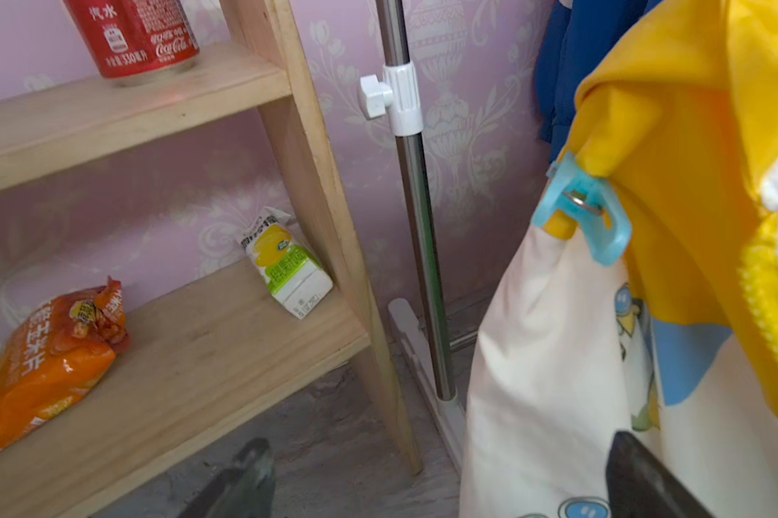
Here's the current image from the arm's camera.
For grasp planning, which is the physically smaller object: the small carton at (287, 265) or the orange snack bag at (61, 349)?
the small carton

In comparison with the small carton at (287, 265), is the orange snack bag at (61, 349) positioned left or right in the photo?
left

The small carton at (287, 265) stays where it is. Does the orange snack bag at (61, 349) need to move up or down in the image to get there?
up

